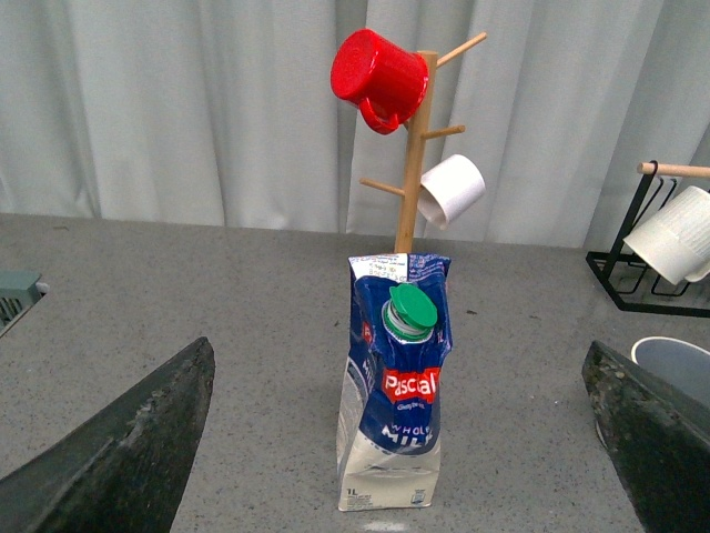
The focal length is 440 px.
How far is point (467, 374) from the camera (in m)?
0.475
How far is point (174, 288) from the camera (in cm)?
57.2
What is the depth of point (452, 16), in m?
0.558
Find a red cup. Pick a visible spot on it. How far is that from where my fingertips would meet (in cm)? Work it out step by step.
Where the fingertips would meet: pixel (399, 354), depth ~ 10.2 cm
Red cup: pixel (383, 78), depth ~ 40.4 cm
Ahead = object depth - fingertip depth = 40.4 - 10.2 = 30.2 cm
Right of the fingertips ~ 1.6 cm
Down from the fingertips ~ -19.7 cm
Total distance = sqrt(ahead**2 + right**2 + down**2) = sqrt(30.2**2 + 1.6**2 + (-19.7)**2) = 36.1 cm
